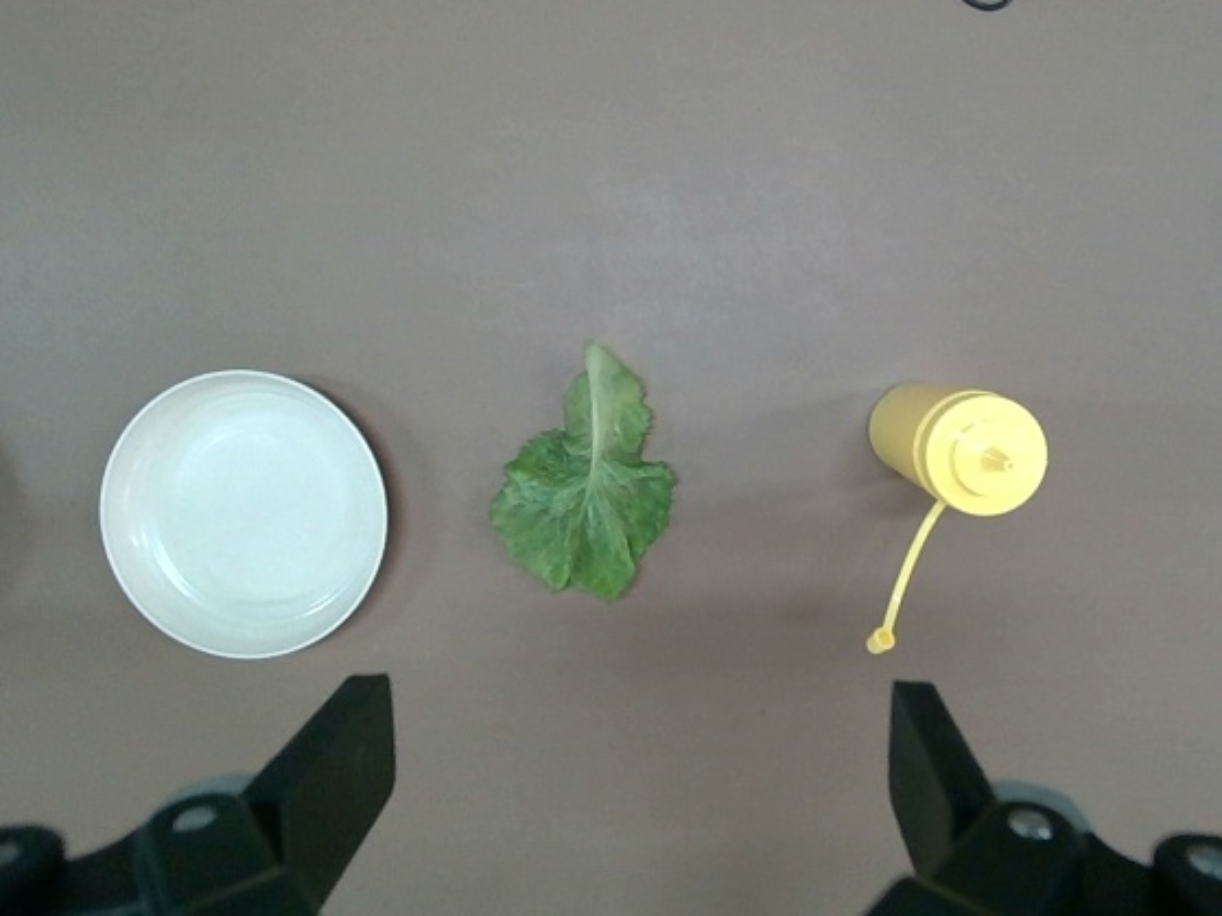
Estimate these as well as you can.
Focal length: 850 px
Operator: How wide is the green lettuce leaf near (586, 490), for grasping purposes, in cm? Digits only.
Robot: 11
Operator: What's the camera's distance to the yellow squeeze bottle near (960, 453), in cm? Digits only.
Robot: 42
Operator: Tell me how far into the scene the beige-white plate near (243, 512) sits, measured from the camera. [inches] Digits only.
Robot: 23
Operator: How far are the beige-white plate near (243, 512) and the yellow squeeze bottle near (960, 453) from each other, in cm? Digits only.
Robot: 48
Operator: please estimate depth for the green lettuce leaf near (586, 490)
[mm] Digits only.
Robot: 582
